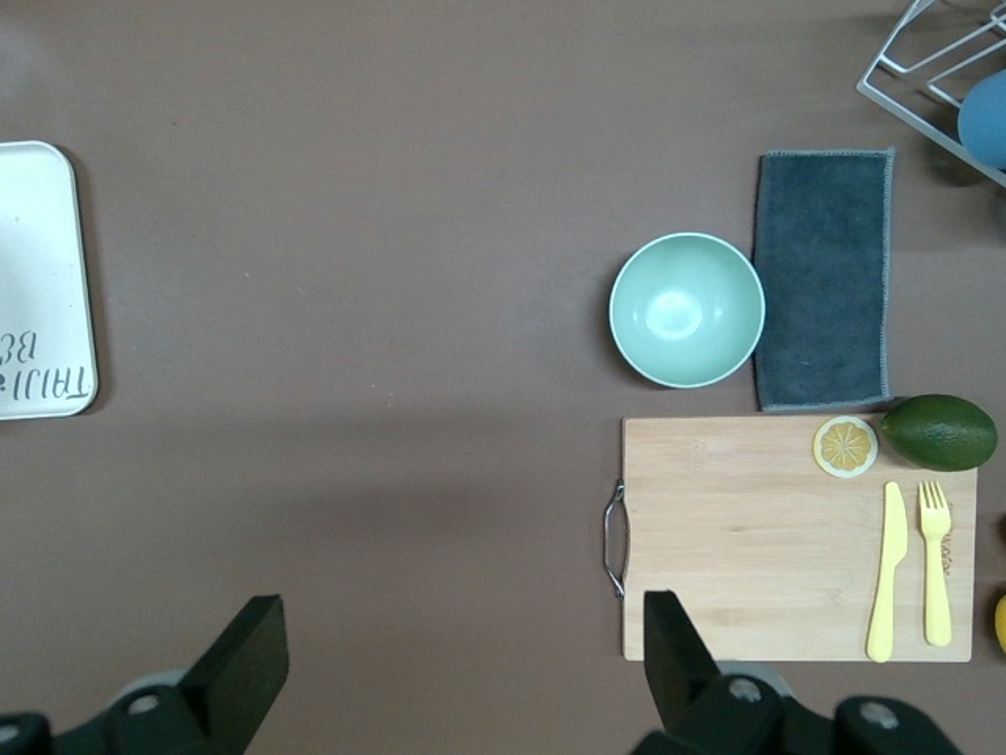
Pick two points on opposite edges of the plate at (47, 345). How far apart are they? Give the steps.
Real size ≈ 26.3 cm
Edge pixels: (48, 145), (48, 416)
Size in the image = 416 − 145 = 271 px
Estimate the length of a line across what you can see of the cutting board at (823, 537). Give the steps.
Real size ≈ 32.5 cm
Edge pixels: (628, 536), (973, 539)
Size in the image = √((973 − 628)² + (539 − 536)²) = 345 px
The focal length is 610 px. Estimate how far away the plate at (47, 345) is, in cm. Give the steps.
Distance = focal length × real size / size in the image = 610 × 26.3 / 271 = 59.2 cm
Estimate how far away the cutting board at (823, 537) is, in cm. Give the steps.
Distance = focal length × real size / size in the image = 610 × 32.5 / 345 = 57.5 cm
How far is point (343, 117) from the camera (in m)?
0.574
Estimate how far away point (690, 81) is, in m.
0.561
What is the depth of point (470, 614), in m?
0.599
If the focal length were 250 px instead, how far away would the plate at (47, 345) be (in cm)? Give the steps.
Distance = focal length × real size / size in the image = 250 × 26.3 / 271 = 24.3 cm
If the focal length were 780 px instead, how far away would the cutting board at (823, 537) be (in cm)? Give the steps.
Distance = focal length × real size / size in the image = 780 × 32.5 / 345 = 73.5 cm
